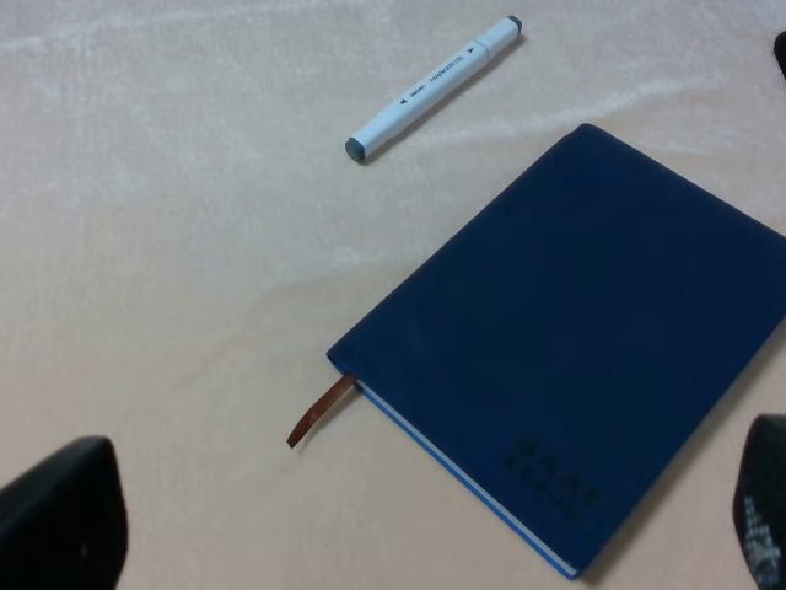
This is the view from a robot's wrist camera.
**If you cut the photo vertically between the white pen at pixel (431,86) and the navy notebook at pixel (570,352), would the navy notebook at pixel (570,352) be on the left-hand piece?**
no

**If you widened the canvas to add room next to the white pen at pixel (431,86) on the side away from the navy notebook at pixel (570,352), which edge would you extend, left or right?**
left

